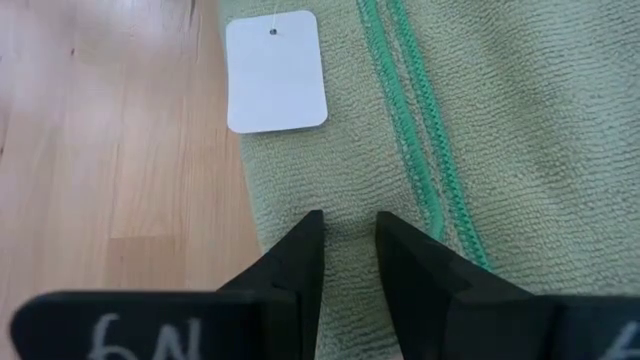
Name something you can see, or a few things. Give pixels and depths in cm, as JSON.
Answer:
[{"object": "white card tag", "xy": [276, 73], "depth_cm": 13.1}]

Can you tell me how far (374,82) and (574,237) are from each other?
8.4 cm

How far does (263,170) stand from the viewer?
12.8 centimetres

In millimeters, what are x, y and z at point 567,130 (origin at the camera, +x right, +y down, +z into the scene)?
(80, -16, 105)

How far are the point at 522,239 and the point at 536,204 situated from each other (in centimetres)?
1.2

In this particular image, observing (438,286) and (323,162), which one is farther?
(323,162)

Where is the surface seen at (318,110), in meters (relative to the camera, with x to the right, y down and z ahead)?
(-0.001, -0.027, 0.127)

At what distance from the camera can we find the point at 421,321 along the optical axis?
0.073m

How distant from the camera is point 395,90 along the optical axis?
0.402ft

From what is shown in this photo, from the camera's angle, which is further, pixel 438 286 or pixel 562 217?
pixel 562 217

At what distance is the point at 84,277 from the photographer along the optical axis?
15.6 centimetres

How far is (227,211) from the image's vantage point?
0.451 ft

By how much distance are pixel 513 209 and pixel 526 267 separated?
18 millimetres

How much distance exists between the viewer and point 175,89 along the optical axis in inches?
6.34

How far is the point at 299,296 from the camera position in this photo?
63 mm

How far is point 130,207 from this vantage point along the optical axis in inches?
6.10

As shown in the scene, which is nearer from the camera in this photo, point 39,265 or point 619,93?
point 619,93

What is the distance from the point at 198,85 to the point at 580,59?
154 mm
